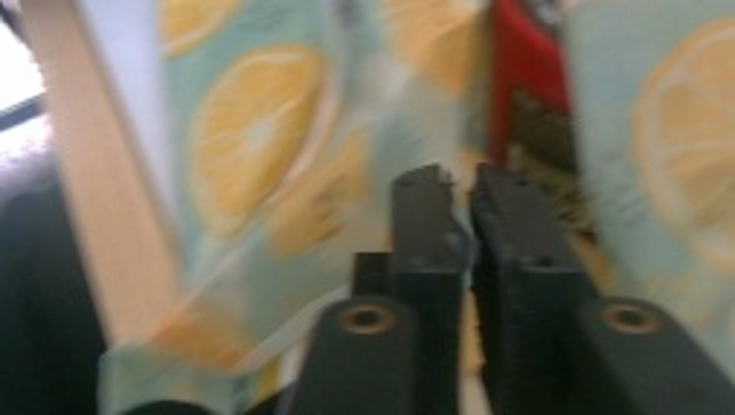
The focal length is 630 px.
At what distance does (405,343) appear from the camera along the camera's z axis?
67mm

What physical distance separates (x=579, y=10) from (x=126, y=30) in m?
0.203

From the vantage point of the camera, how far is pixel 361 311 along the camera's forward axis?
7.3cm

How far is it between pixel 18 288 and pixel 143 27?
0.480 feet

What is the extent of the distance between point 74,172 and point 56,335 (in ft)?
0.314

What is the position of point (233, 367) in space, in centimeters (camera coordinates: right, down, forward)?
(-3.5, 4.2, 16.9)

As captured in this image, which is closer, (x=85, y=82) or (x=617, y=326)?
(x=617, y=326)

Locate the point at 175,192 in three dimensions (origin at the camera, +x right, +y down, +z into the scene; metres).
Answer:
(-0.068, -0.005, 0.229)

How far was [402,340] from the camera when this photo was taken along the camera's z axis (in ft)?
0.223

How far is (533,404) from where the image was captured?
0.251ft

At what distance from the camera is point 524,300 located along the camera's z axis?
0.248 ft

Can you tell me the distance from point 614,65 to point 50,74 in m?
0.239

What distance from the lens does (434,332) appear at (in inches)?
3.12

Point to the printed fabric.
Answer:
(437, 85)

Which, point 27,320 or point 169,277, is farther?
point 27,320

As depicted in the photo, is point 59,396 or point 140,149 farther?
point 59,396

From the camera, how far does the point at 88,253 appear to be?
0.232m

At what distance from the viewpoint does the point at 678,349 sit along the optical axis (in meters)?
0.062
